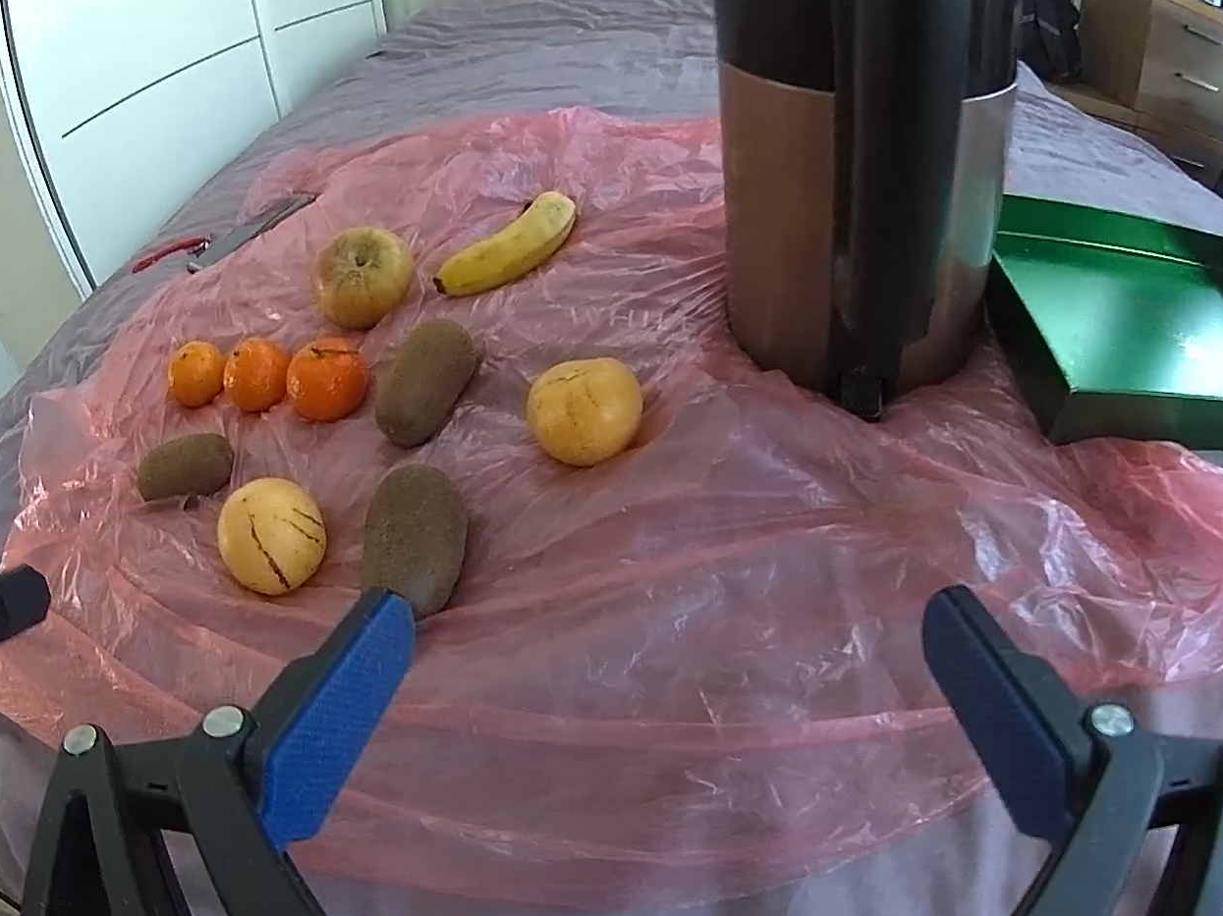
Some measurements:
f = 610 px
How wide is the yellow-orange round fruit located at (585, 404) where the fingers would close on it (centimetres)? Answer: 4.9 cm
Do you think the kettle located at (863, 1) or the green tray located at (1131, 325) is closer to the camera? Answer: the kettle
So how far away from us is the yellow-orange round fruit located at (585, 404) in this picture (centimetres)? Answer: 24.8 cm
